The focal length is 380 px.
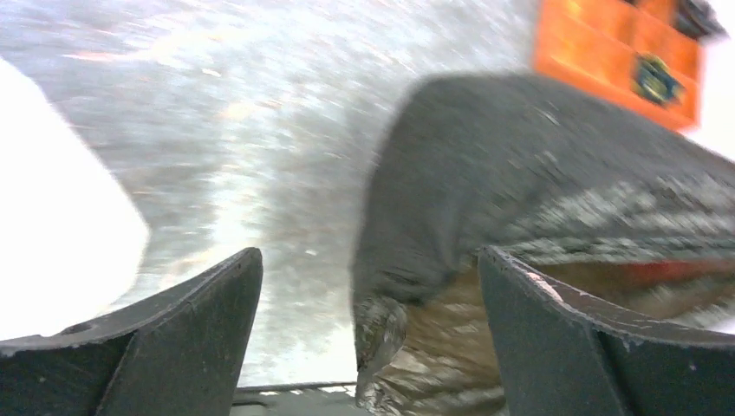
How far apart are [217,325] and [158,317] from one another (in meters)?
0.025

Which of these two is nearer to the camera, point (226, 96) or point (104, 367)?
point (104, 367)

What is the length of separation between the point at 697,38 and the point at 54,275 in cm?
107.2

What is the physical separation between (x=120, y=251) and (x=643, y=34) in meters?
0.916

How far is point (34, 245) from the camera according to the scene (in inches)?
15.13

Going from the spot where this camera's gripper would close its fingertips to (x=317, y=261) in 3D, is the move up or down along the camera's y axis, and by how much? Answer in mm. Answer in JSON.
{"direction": "down", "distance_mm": 48}

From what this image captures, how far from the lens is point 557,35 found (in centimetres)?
64.3

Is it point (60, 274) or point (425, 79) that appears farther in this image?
point (425, 79)

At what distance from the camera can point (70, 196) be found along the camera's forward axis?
0.400 metres

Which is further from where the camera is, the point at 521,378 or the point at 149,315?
the point at 521,378

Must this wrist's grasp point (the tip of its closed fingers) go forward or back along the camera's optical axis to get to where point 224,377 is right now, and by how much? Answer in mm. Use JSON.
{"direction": "back", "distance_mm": 39}

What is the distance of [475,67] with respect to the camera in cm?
59.4

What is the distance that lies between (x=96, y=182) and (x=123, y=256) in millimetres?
87

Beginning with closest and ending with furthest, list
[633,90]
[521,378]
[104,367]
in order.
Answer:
[104,367], [521,378], [633,90]

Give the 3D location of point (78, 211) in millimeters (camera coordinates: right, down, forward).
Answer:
(-319, 3, 401)

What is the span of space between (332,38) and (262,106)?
14.2 centimetres

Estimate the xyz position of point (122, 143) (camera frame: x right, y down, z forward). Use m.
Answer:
(-0.285, -0.075, 0.422)

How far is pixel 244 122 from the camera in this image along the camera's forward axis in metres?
0.468

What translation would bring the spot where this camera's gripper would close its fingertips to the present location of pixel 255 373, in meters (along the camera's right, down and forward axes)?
(-0.137, 0.175, 0.289)

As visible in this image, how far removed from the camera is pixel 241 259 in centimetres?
12.9

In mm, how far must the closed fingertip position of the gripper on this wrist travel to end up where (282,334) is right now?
349

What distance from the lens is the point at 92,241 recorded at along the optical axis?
15.80 inches

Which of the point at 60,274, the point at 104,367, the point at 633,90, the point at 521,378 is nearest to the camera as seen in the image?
the point at 104,367

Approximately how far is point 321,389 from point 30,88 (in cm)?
47.0

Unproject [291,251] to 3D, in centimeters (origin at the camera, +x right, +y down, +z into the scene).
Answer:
(-10.2, 5.3, 46.8)

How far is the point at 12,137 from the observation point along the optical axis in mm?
390

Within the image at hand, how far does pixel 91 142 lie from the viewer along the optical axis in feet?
1.351
